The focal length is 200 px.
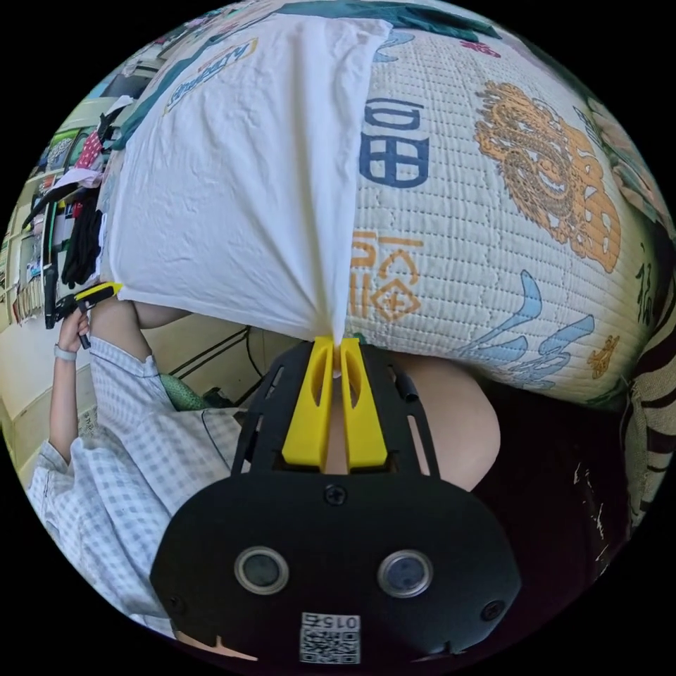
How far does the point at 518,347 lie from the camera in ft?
0.38

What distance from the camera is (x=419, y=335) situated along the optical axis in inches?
5.58

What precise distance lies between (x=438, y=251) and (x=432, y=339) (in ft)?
0.21

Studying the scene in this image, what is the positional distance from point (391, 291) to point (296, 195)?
0.10 metres

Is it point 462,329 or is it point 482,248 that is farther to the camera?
point 462,329

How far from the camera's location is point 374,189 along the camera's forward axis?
0.11 m

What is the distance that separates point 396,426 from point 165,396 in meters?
0.42

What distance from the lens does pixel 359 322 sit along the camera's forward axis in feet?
0.51

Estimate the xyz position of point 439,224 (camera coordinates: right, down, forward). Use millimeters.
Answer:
(63, -76, 105)

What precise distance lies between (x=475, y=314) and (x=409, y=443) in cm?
10.3

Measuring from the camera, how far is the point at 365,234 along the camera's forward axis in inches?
4.73

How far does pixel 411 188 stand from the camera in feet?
0.33

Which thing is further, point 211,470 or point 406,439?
point 211,470

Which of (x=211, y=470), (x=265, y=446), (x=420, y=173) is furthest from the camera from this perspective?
(x=211, y=470)

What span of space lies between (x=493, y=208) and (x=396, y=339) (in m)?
0.12

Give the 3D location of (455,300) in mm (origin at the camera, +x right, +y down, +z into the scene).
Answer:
(77, -29, 118)

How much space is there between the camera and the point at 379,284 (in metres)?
0.13

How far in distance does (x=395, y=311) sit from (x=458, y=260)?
56 mm

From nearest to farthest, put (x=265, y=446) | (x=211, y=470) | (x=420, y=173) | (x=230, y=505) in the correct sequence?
(x=230, y=505), (x=265, y=446), (x=420, y=173), (x=211, y=470)

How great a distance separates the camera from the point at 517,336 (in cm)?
11.3

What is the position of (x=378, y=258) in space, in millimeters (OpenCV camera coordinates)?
(25, -56, 123)

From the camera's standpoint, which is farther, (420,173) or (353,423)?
(420,173)

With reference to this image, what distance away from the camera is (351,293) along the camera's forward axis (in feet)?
0.47
